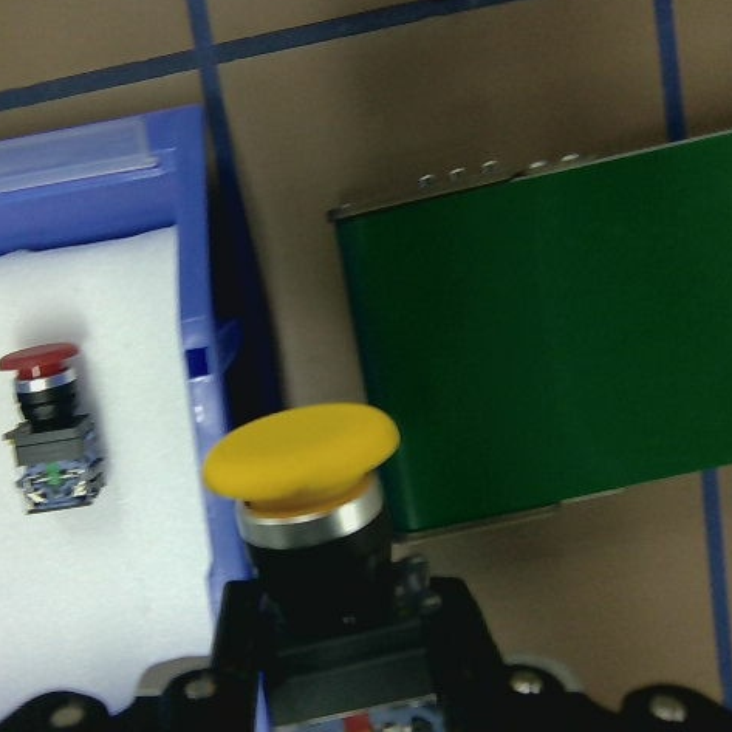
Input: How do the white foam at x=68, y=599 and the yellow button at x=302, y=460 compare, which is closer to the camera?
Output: The yellow button.
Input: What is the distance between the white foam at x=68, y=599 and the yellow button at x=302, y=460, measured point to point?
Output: 29.5 cm.
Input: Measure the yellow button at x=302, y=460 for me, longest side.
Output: 4.3 cm.
